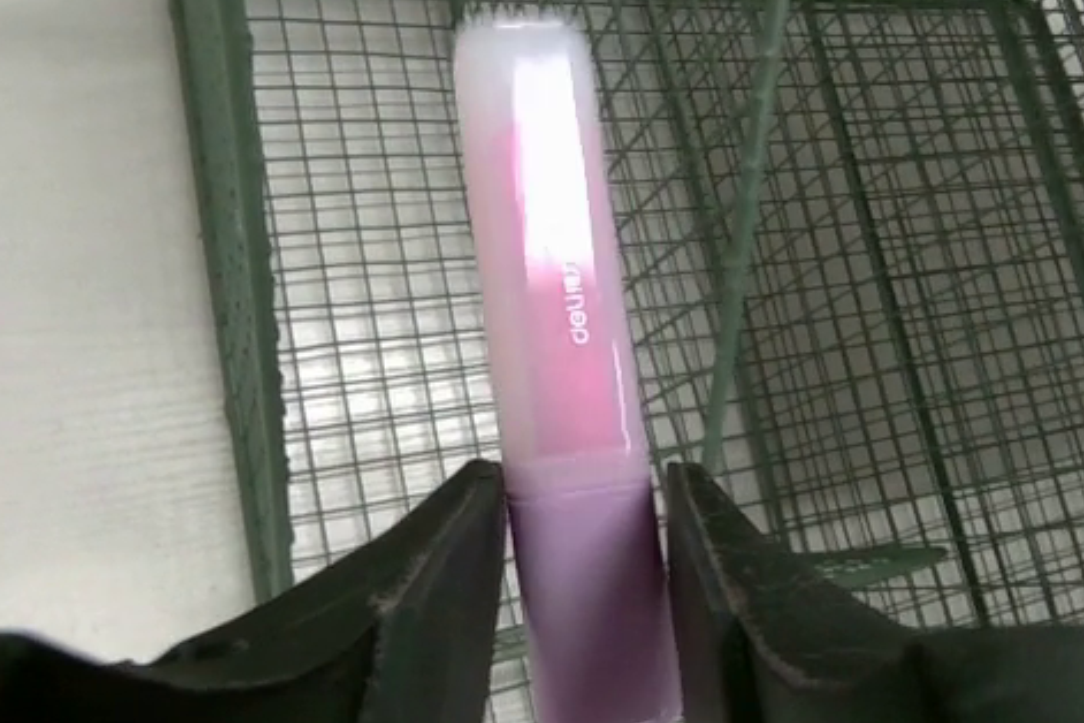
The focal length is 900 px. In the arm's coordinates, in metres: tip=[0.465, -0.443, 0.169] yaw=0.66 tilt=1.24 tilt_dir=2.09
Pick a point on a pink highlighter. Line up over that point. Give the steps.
Pink highlighter: pixel (562, 371)
Spot straight below the gripper: (583, 477)
Offset right in the picture: about -0.009 m
Offset up in the picture: about 0.012 m
Picture right, in the arm's axes = (cos(yaw), sin(yaw)) = (cos(0.66), sin(0.66)) = (0.790, 0.613)
Picture up, in the arm's axes = (-sin(yaw), cos(yaw)) = (-0.613, 0.790)
Move = offset right * picture right + offset up * picture up = -0.009 * (0.790, 0.613) + 0.012 * (-0.613, 0.790) = (-0.014, 0.004) m
New position = tip + move = (0.465, -0.443) + (-0.014, 0.004) = (0.451, -0.439) m
Length of the move = sqrt((-0.014)^2 + 0.004^2) = 0.015 m
Lined up already (within 0.02 m)? 0.015 < 0.02, so yes
